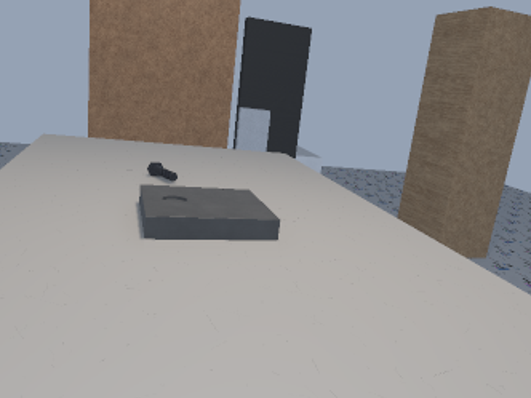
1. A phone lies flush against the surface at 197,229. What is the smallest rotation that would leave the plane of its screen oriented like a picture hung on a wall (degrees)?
0
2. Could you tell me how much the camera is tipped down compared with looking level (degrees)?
14
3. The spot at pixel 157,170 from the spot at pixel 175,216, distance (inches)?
15.7
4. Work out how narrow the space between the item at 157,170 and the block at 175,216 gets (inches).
6.2
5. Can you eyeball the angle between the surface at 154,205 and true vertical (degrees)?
90
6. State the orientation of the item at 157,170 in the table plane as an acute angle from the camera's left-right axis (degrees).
50
